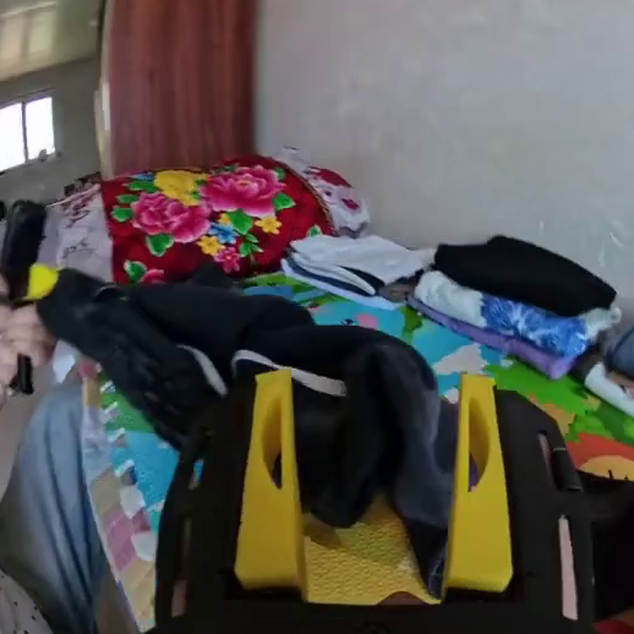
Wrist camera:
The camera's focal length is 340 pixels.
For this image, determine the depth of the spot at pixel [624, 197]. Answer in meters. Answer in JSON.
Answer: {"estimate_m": 0.674}
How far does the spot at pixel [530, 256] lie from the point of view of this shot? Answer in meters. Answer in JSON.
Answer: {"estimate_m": 0.765}
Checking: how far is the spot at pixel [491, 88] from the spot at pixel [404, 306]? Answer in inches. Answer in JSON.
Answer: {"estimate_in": 30.9}
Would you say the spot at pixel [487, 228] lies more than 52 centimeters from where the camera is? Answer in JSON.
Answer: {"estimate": true}
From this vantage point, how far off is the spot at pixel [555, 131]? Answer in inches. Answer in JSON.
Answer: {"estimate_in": 30.9}
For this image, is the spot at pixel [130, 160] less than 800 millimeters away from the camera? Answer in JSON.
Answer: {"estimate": false}
